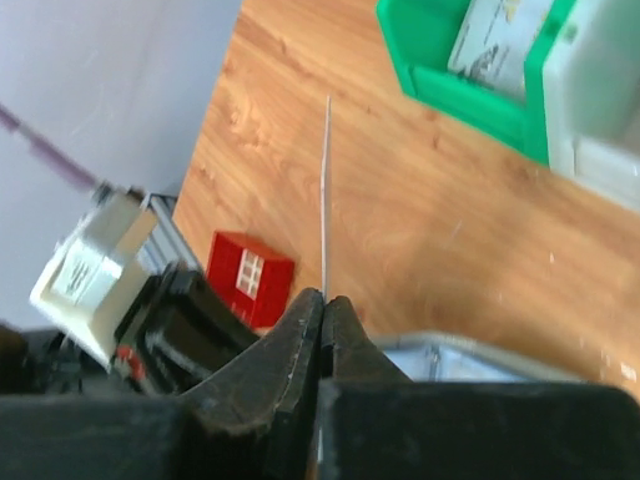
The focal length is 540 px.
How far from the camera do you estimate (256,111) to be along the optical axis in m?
0.550

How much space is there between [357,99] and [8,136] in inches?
16.10

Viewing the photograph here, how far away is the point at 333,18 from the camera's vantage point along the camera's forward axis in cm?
46.2

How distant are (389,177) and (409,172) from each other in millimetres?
19

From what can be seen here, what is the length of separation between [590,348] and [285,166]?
0.314 meters

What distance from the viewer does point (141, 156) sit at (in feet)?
2.268

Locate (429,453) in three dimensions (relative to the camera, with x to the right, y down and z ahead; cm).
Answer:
(0.7, 1.3, 3.1)

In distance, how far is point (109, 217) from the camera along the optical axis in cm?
24.1

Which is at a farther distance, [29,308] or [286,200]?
[29,308]

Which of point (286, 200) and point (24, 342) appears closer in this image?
point (24, 342)

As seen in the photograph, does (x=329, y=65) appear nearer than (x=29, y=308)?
Yes

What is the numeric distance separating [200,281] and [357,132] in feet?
0.646

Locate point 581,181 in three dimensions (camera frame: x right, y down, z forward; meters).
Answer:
(0.126, -0.028, 0.251)

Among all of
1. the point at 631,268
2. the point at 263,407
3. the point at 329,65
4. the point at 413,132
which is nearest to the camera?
the point at 263,407

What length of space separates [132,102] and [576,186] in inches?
20.83

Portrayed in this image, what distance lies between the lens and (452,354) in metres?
0.282

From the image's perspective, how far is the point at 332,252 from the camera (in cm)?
44.3

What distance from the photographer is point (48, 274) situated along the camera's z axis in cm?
23.8

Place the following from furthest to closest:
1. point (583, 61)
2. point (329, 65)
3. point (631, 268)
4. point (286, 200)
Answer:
point (286, 200) → point (329, 65) → point (631, 268) → point (583, 61)

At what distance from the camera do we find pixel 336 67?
455mm

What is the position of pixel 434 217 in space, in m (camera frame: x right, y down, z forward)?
(0.079, -0.015, 0.362)

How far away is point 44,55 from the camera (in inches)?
22.55

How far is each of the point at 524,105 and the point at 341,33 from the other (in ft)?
0.695
